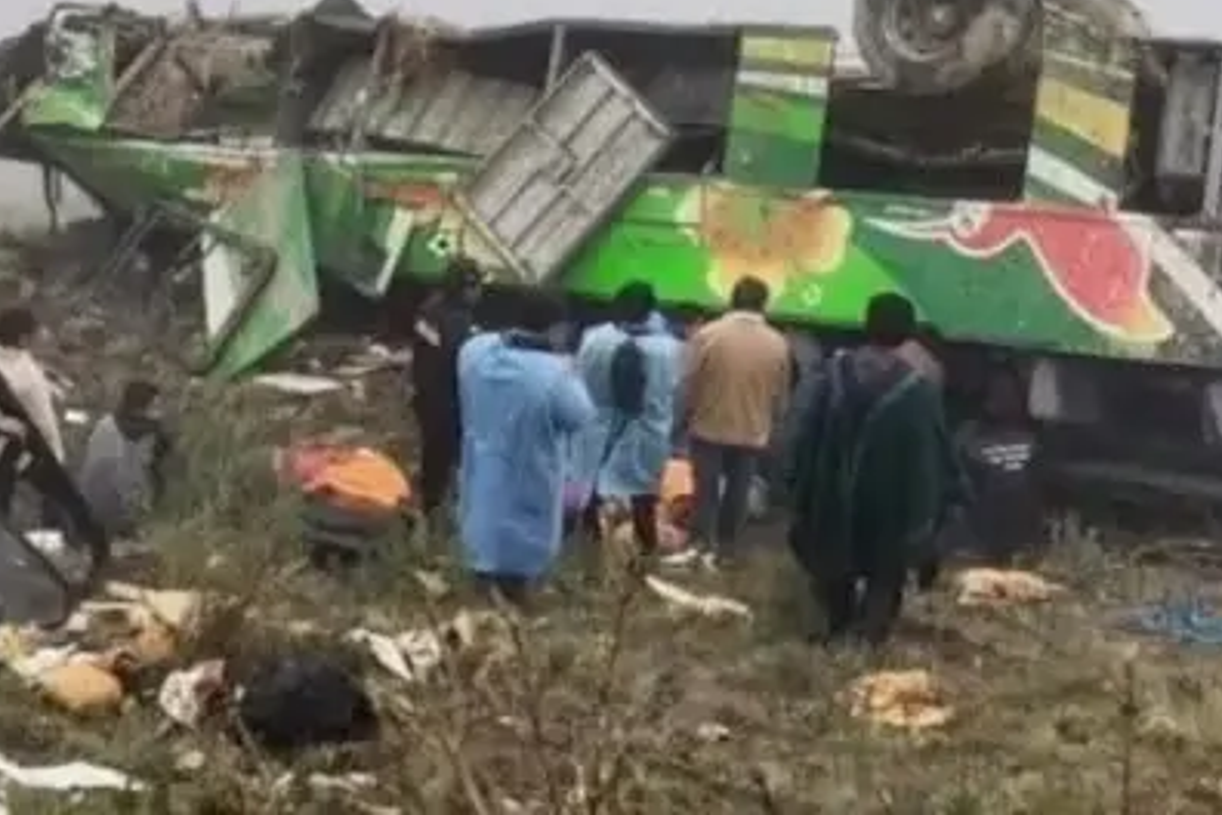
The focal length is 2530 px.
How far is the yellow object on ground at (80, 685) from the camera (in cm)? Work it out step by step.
Edge pixels: (36, 686), (124, 686)
Real size ≈ 24.5 cm
Apparent size = 124 - 36 = 88 px
Depth = focal length · real size / apparent size = 2530 · 24.5 / 88 = 704.4 cm
